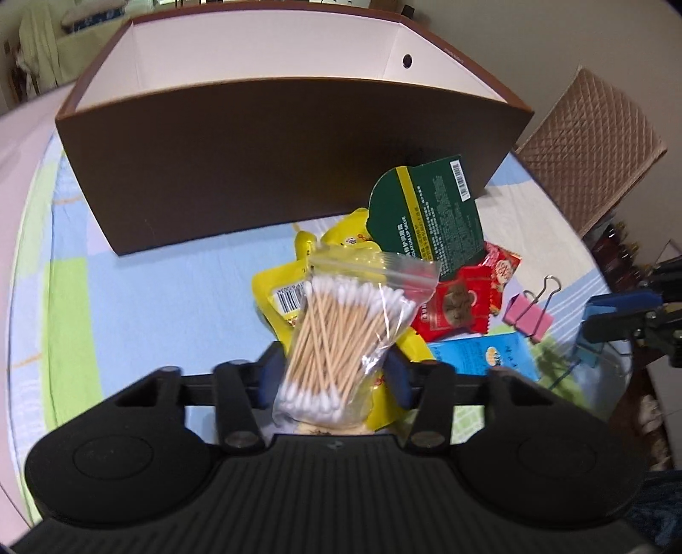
> What's the camera's distance to the surface at (365,62), in mm?
About 375 mm.
> What's the camera's distance to the surface at (462,45), in mm?
About 2007 mm.
> What's the camera's distance to the surface at (581,301), in mm?
About 271 mm.
> What's the camera's distance to the surface at (353,34), in mm?
About 331 mm.
> What's the camera's distance to the surface at (533,411), in mm?
About 61 mm.
